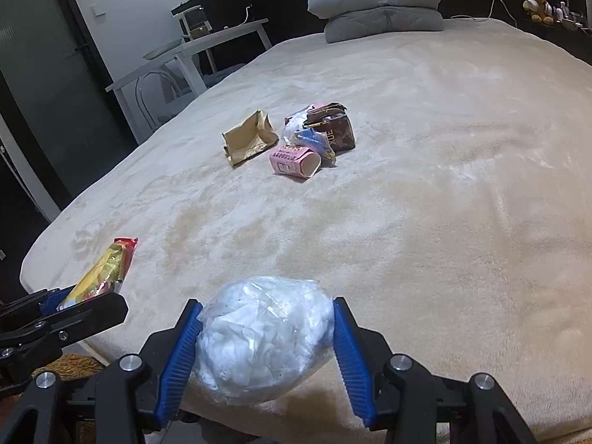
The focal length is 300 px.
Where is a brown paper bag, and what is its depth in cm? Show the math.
Location: (249, 138)
Endpoints: (239, 123), (256, 155)
Span in the image = sqrt((256 - 239)**2 + (155 - 123)**2) = 36 px
Real span ~ 5.2 cm
Distance from the camera = focal length * real span / span in the image = 300 * 5.2 / 36 = 43.3 cm
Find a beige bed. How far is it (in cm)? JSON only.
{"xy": [461, 201], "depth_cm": 22.0}
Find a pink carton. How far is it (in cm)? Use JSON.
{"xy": [294, 161], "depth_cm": 32.1}
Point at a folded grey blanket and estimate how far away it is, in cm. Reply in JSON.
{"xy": [379, 3], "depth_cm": 101.3}
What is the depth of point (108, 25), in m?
1.332
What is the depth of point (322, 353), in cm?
10.0
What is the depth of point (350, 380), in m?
0.078
